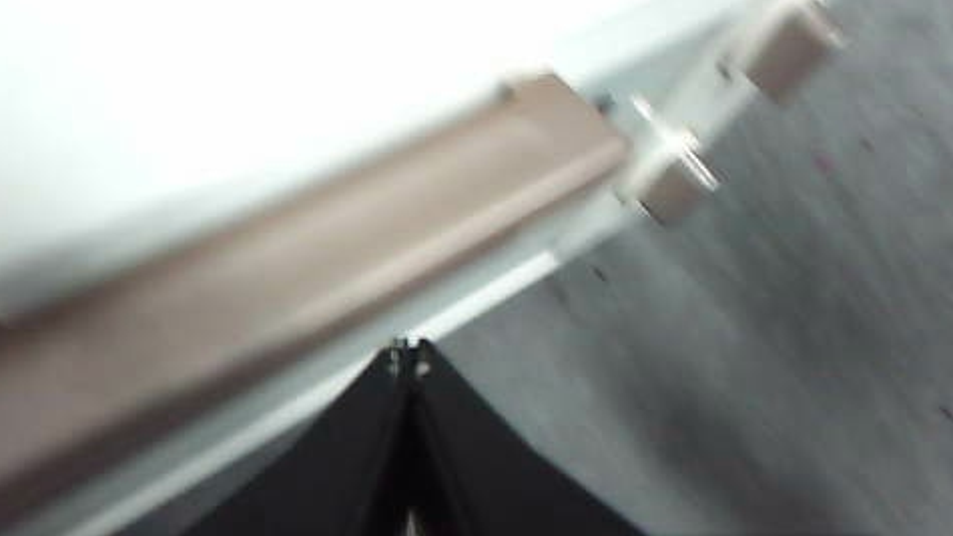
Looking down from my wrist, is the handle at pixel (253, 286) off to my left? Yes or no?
yes
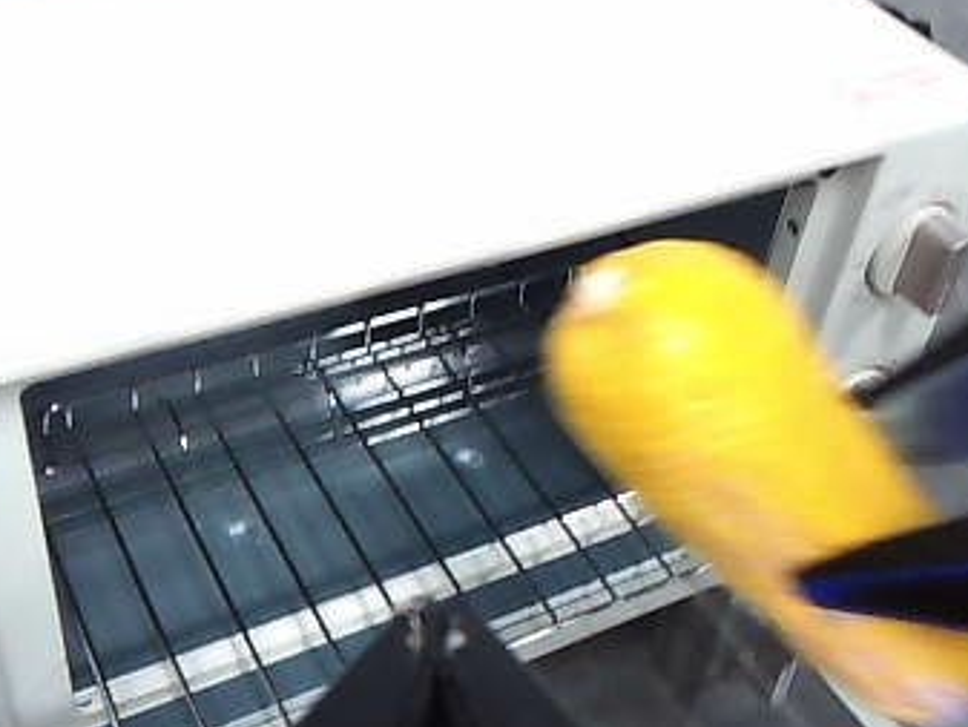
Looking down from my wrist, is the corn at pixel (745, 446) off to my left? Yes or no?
no
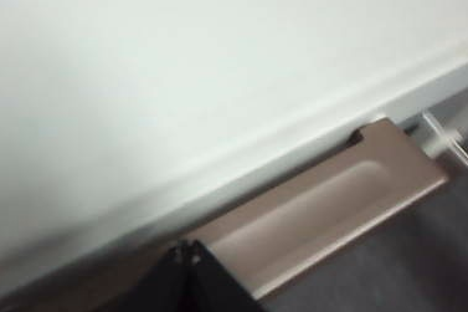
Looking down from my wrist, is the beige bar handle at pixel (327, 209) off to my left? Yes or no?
no
